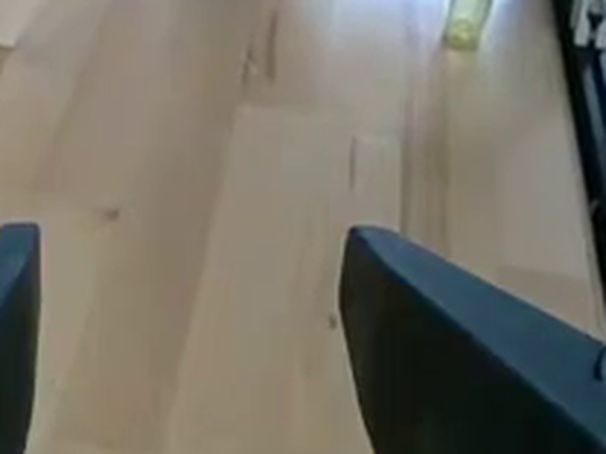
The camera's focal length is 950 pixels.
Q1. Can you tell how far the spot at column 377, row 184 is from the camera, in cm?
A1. around 52.6 centimetres

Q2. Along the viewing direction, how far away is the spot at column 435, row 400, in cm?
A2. around 8.8 centimetres

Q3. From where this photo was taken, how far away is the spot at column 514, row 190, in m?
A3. around 0.539 metres

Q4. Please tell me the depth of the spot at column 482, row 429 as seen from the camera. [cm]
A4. around 8.1 centimetres

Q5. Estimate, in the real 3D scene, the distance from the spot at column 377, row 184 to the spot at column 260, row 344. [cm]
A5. around 12.5 centimetres

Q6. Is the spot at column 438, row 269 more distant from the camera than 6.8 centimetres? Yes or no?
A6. yes

